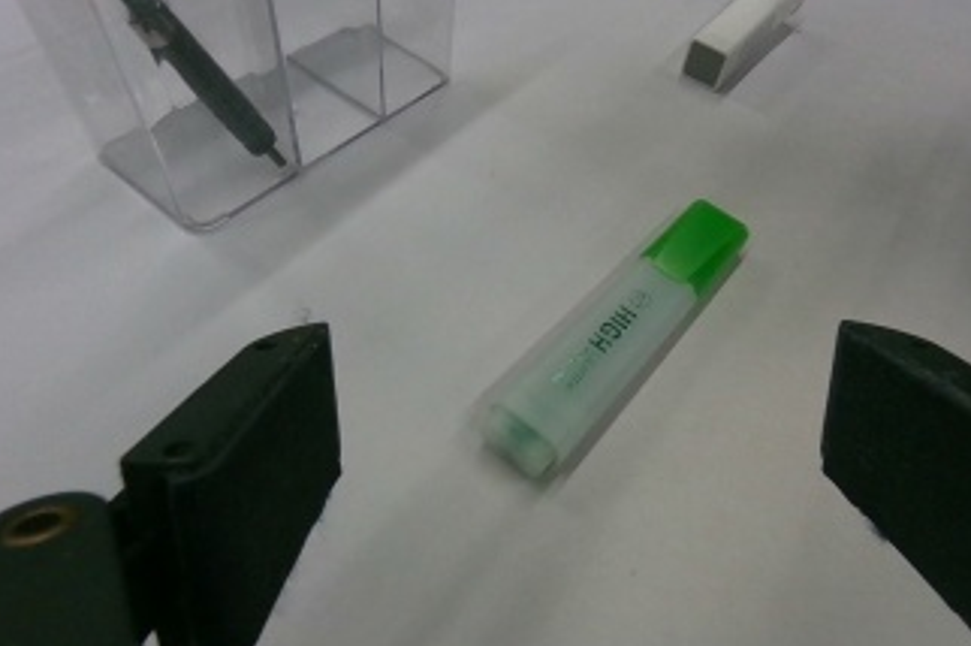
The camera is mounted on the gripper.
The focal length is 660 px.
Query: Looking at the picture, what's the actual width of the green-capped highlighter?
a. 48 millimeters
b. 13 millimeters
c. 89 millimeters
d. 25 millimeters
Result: d
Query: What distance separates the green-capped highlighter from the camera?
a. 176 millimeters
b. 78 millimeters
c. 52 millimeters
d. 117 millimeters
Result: a
